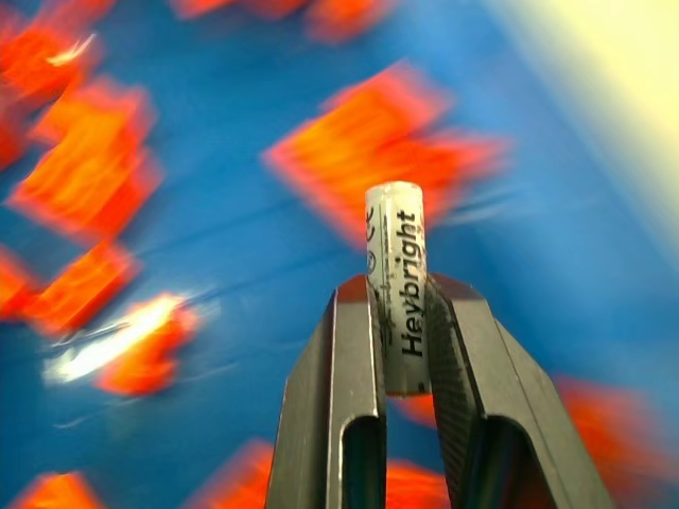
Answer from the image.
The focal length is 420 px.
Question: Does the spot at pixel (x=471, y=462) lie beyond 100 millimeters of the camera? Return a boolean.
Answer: false

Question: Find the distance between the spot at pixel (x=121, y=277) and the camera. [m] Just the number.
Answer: 0.153

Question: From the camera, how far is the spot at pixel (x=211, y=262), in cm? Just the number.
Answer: 15.5

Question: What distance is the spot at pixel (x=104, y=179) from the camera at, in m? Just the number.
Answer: 0.164

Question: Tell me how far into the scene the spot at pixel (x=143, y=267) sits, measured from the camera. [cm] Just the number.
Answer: 15.5

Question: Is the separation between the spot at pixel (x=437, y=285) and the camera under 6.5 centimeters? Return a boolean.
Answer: false

